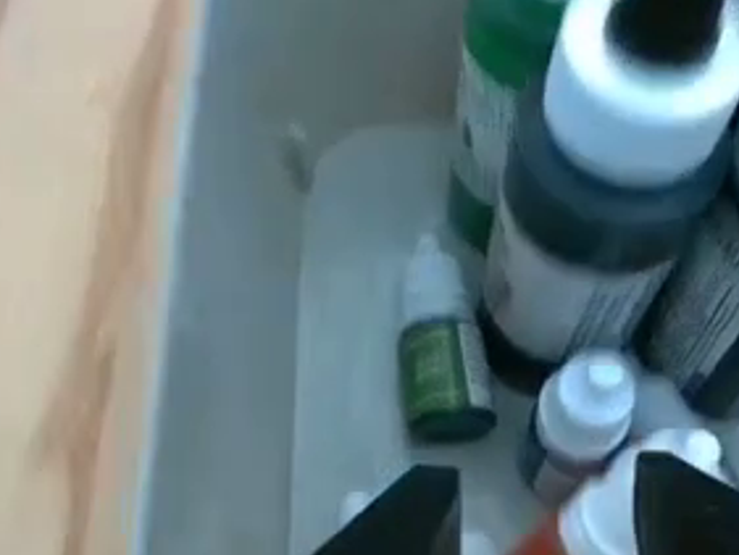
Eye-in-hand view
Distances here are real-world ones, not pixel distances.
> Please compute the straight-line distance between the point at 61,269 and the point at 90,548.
Approx. 6.9cm
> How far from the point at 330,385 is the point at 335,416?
Approx. 0.8cm
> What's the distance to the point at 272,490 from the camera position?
Approx. 16.8cm
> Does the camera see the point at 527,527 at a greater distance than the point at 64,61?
No
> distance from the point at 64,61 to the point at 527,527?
Approx. 17.5cm
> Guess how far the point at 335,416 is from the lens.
Approx. 19.0cm
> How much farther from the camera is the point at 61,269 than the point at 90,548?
Approx. 3.3cm
